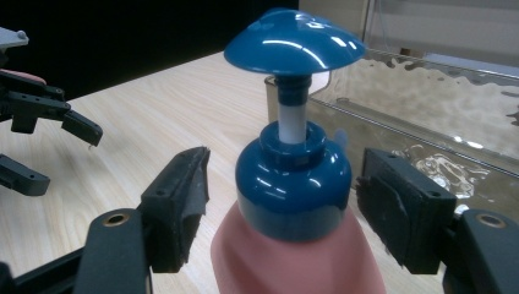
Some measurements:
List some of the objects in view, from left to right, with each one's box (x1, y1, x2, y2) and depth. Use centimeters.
pink pump bottle: [211, 9, 386, 294], 7.7 cm
clear plastic container: [307, 50, 519, 221], 29.6 cm

